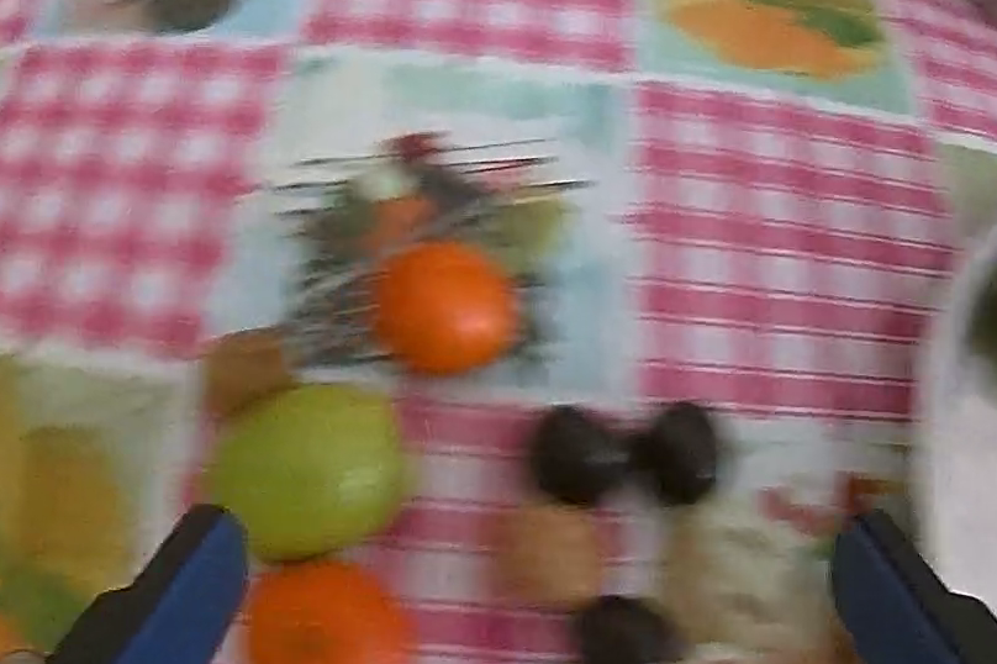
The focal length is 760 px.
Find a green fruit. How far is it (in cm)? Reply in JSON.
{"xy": [309, 465], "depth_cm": 15.8}
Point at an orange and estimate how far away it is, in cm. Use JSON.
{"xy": [330, 644], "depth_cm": 14.2}
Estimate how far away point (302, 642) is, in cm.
14.2
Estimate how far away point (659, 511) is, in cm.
19.4
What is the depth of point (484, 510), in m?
0.191
